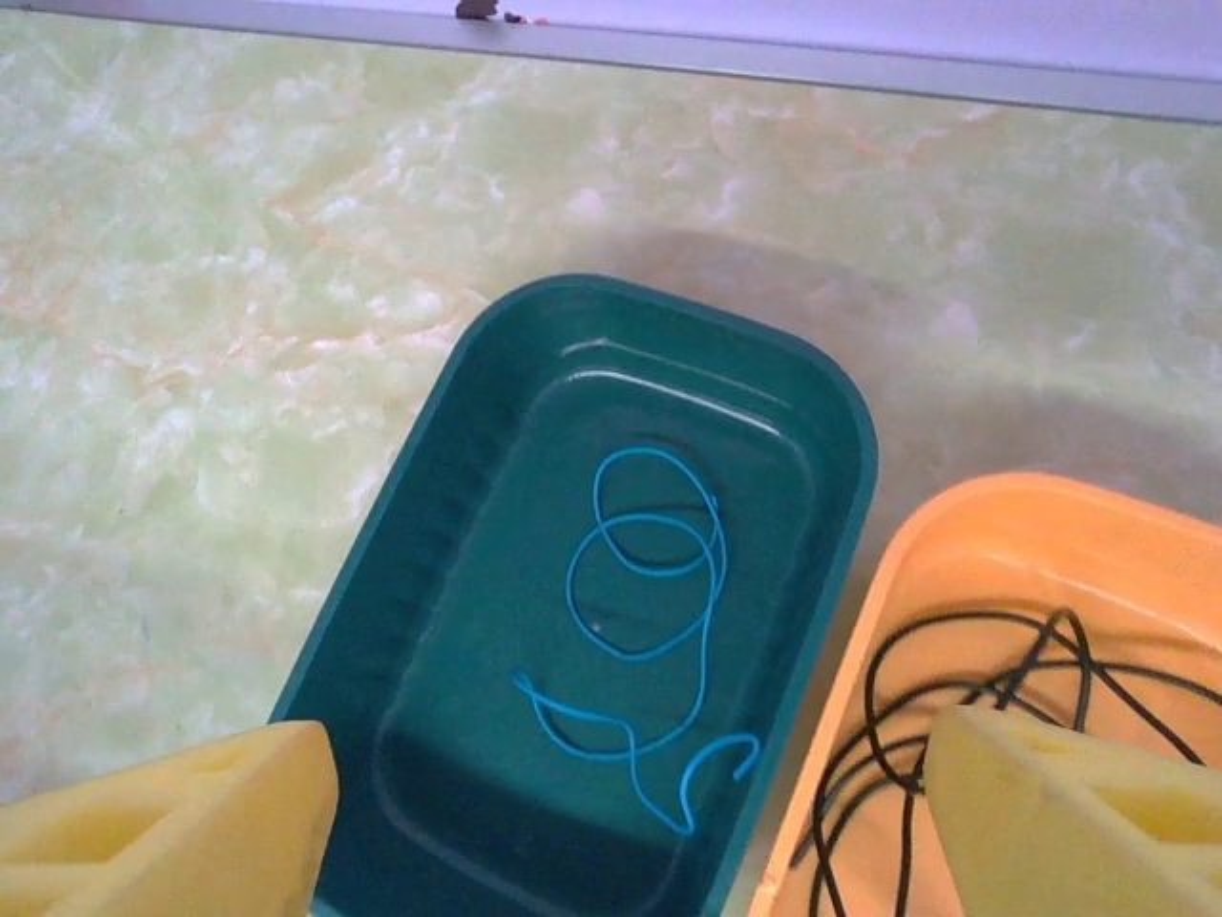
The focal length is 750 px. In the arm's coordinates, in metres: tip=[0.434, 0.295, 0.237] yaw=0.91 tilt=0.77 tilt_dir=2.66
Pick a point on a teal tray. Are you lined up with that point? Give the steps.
Teal tray: at (443, 554)
Where the gripper would land, going straight down: (723, 722)
Gap right in the picture ≈ -0.113 m
Gap up in the picture ≈ 0.070 m
Picture right, in the arm's axes = (cos(yaw), sin(yaw)) = (cos(0.91), sin(0.91)) = (0.614, 0.790)
Picture up, in the arm's axes = (-sin(yaw), cos(yaw)) = (-0.790, 0.614)
Move = gap right · picture right + gap up · picture up = -0.113 · (0.614, 0.790) + 0.070 · (-0.790, 0.614) = (-0.125, -0.046) m
Target = tip + move = (0.434, 0.295) + (-0.125, -0.046) = (0.309, 0.249) m
Length of the move = √((-0.125)² + (-0.046)²) = 0.133 m
Lined up (within 0.02 m)? 0.133 ≥ 0.02, so no
